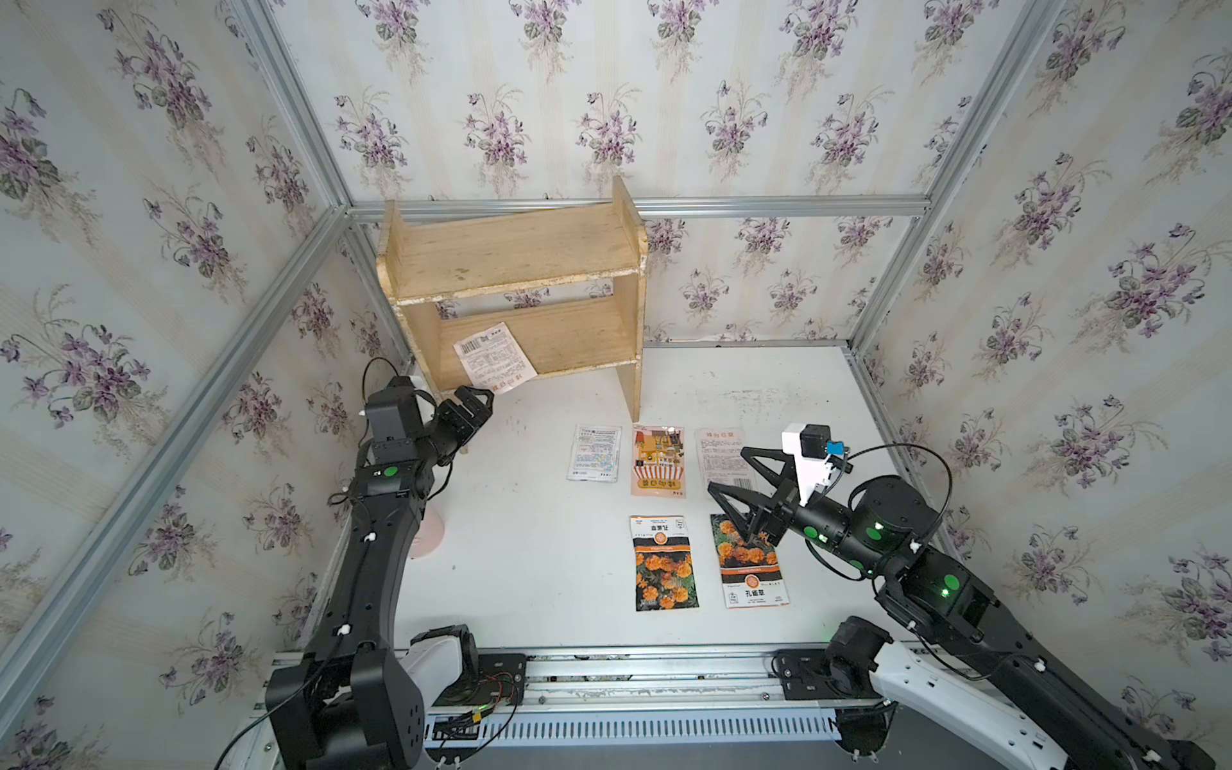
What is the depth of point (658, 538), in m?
0.90
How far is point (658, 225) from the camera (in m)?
1.03
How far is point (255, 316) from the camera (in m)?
0.72
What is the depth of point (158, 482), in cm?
54.7
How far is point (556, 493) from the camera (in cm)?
96.2
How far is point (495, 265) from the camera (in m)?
0.75
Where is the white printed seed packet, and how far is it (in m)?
(596, 449), 1.022 m
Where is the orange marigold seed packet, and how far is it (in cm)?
(665, 577), 84.6 cm
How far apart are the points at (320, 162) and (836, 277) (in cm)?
111.8
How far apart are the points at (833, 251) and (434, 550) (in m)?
1.06
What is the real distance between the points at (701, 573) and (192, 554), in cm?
77.1
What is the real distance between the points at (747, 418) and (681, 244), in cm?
42.7
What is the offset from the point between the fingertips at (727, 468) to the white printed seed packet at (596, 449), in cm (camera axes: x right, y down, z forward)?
-19.4, 2.7, 39.7
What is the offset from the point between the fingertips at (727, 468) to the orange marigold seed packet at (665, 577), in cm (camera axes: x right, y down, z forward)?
-6.1, 23.5, 22.2
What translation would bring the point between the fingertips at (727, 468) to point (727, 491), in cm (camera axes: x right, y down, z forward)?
-1.3, 1.9, -5.5
